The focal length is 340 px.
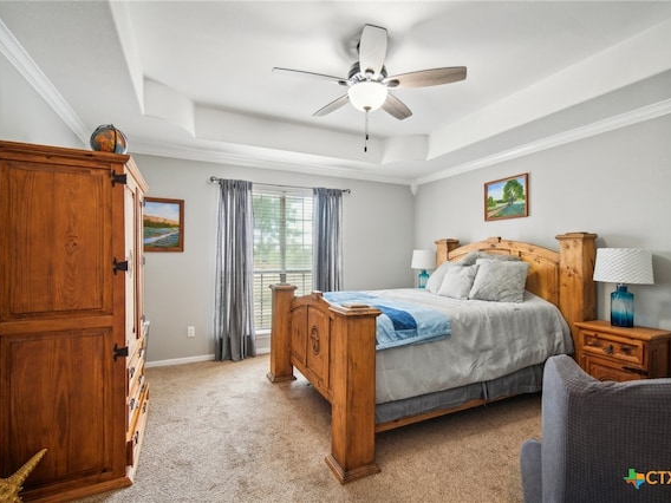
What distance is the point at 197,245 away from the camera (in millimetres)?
4085

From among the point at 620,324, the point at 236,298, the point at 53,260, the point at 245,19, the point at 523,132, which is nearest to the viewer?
the point at 53,260

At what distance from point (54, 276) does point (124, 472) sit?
114 cm

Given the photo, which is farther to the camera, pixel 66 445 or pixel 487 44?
pixel 487 44

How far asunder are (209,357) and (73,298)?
255 centimetres

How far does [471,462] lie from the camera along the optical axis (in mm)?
2074

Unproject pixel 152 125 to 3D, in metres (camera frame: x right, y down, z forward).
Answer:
(-1.68, -1.16, 3.20)

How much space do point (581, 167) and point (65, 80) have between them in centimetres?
420

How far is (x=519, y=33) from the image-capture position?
7.19 ft

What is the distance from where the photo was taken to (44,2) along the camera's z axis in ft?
5.27

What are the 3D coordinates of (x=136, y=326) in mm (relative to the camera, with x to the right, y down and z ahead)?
(-1330, 503, 2327)

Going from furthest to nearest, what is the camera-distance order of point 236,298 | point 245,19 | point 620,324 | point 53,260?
point 236,298 > point 620,324 > point 245,19 > point 53,260

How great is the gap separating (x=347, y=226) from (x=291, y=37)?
2.88 meters

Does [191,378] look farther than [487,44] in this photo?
Yes

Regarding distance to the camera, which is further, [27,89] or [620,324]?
[620,324]

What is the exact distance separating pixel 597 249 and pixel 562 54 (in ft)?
5.33

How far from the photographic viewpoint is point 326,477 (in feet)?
6.39

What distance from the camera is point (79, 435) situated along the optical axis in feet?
5.94

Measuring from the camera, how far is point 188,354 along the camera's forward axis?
4.03 metres

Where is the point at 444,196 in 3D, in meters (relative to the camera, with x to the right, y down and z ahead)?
(1.56, -0.78, 4.78)

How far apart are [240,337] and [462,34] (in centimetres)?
371

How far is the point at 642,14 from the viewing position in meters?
1.98

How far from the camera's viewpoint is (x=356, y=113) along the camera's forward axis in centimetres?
356
